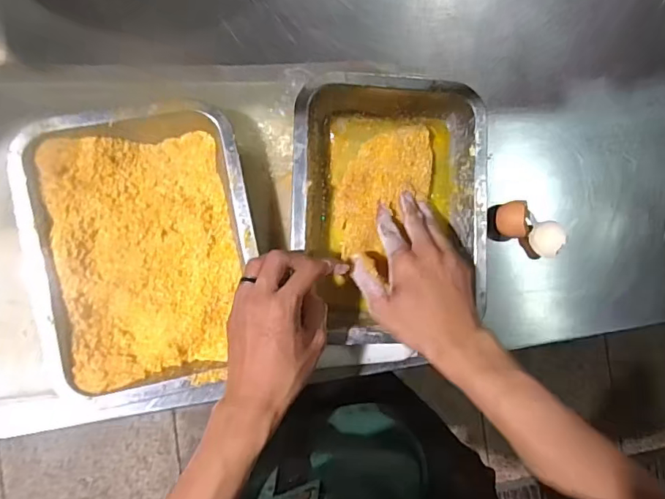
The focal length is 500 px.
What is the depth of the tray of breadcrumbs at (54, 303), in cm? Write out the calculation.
Edge pixels: (127, 108), (127, 406)
True size ~ 28.6 cm
Size in the image = 406 - 108 = 298 px
Distance from the camera = focal length * true size / size in the image = 500 * 28.6 / 298 = 48.0 cm
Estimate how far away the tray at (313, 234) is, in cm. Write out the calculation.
Edge pixels: (392, 74), (392, 365)
True size ~ 29.9 cm
Size in the image = 365 - 74 = 291 px
Distance from the camera = focal length * true size / size in the image = 500 * 29.9 / 291 = 51.4 cm
